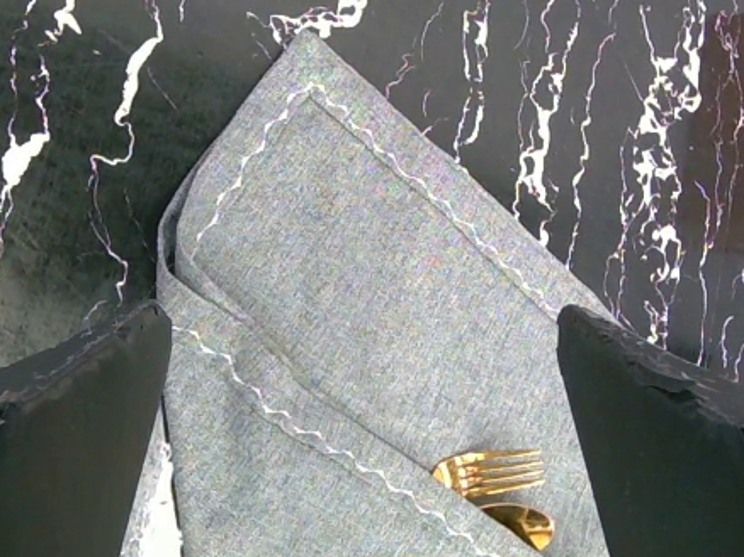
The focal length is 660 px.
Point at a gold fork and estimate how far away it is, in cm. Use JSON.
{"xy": [481, 472], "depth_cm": 39.9}
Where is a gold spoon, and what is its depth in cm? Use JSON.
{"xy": [527, 522], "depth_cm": 39.5}
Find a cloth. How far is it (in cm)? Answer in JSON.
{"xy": [364, 309], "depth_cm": 37.3}
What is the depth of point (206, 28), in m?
0.344
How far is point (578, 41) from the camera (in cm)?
45.9
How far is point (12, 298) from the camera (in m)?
0.298
